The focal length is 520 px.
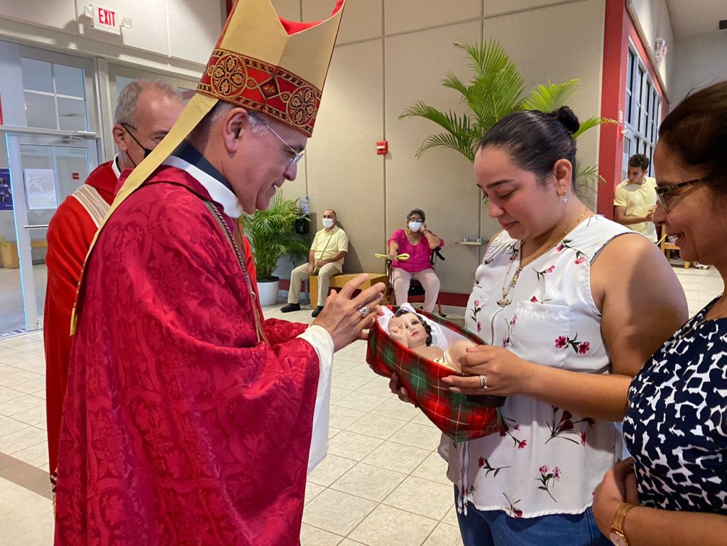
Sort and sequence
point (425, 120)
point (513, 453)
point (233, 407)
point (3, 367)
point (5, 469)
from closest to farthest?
point (233, 407)
point (513, 453)
point (5, 469)
point (3, 367)
point (425, 120)

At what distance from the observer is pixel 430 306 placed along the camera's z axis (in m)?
5.94

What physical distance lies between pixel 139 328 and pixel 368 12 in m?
6.67

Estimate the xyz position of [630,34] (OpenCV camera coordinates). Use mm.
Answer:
(2914, -2604, 5656)

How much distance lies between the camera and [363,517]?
2.37 metres

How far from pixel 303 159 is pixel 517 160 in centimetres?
644

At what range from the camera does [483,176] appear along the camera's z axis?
47.0 inches

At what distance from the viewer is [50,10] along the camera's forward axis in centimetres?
532

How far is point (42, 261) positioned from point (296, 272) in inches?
128

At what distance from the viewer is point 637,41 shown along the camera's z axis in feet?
21.0

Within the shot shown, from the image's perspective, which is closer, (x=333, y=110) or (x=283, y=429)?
(x=283, y=429)

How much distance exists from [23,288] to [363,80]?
4733 millimetres

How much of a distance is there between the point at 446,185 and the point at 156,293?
5.67m

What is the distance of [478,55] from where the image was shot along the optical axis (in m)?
5.26

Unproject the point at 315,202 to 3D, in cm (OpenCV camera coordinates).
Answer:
(-68, -99, 736)

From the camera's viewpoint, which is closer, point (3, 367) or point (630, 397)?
point (630, 397)

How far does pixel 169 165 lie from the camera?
1114 mm

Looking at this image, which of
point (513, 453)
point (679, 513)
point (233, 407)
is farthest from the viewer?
point (513, 453)

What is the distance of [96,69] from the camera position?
598 centimetres

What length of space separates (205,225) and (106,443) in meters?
0.44

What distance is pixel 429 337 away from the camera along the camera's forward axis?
4.42 feet

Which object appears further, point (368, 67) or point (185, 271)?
point (368, 67)

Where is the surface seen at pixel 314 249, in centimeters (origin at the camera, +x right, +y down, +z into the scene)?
(-65, -31, 689)
